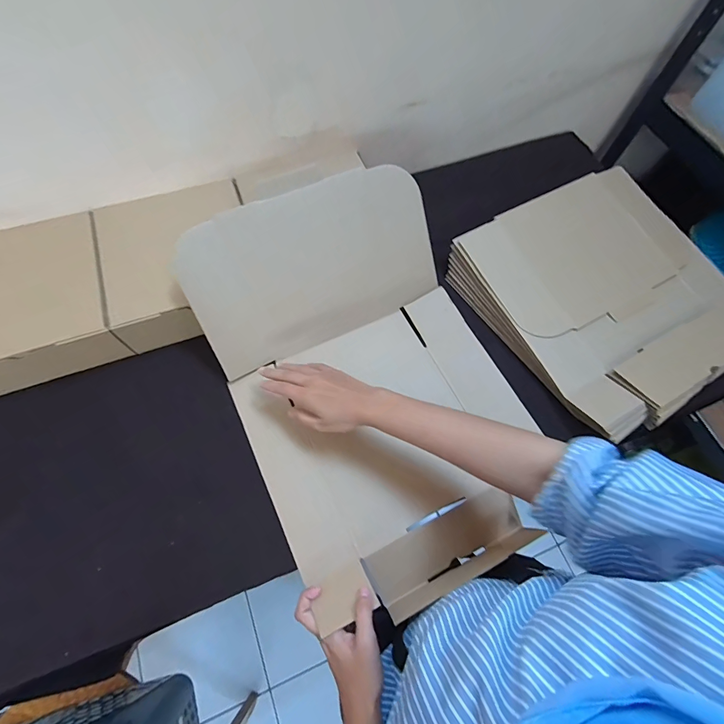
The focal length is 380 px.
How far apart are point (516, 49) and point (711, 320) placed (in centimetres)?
52.8

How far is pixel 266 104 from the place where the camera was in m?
0.667

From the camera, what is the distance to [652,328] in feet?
1.797

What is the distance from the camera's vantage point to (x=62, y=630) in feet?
1.330

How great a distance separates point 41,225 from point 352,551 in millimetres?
602

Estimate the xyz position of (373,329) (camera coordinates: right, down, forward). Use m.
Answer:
(0.018, -0.050, 0.594)

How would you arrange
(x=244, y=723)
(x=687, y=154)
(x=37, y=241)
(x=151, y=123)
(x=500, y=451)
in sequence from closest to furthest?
(x=500, y=451) → (x=37, y=241) → (x=151, y=123) → (x=687, y=154) → (x=244, y=723)

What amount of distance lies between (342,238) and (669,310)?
1.605 feet

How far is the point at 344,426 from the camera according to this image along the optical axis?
0.420 meters

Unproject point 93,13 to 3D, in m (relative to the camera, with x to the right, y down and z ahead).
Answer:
(-0.398, -0.517, 0.564)

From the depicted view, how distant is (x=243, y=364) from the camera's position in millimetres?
531

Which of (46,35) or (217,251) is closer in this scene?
(217,251)

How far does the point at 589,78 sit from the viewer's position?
0.693 meters

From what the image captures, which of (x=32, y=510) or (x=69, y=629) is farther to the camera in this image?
(x=32, y=510)

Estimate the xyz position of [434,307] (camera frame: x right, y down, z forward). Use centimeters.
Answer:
(10.9, -8.3, 57.3)

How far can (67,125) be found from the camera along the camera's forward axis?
576 mm

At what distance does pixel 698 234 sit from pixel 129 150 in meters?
1.102

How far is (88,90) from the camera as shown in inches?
22.92

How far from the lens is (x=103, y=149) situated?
0.606 metres

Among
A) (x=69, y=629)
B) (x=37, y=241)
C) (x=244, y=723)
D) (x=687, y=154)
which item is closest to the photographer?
(x=69, y=629)

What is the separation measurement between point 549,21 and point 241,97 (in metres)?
0.531

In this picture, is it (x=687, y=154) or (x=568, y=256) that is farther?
(x=687, y=154)

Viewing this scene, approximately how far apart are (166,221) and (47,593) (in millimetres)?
492
